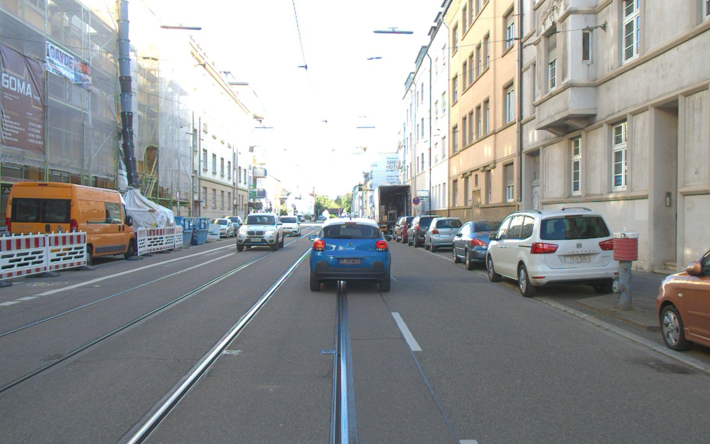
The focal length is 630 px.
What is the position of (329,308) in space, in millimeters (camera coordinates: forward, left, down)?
(10739, 430, 1410)

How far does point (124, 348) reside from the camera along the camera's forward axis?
7487 millimetres

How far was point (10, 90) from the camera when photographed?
19.7m

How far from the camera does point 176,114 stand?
1553 inches

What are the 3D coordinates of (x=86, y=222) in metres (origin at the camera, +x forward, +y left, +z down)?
(18.93, 8.03, 0.01)

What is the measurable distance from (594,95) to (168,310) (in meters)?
14.3

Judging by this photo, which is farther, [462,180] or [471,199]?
[462,180]

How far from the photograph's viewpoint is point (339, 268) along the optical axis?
40.6 ft

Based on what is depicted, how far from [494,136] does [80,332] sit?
25832mm

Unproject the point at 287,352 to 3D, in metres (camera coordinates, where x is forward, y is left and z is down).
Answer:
(7.26, 0.78, 1.43)

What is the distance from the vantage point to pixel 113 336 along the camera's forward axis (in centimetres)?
825

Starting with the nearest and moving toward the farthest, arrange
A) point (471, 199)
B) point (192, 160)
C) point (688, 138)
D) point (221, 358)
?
point (221, 358) → point (688, 138) → point (471, 199) → point (192, 160)

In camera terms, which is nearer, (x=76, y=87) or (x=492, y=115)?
(x=76, y=87)

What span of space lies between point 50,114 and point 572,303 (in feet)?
72.9

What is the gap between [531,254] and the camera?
1275 centimetres

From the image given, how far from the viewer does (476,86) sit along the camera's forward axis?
116 feet

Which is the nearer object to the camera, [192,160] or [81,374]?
[81,374]

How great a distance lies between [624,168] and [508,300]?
7.42m

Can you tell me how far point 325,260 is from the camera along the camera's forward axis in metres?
12.4

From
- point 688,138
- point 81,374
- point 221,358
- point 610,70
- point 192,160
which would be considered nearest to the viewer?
point 81,374

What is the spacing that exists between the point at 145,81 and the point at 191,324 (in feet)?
93.1

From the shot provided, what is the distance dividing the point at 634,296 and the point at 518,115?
16591 mm

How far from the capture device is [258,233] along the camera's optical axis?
2877 cm
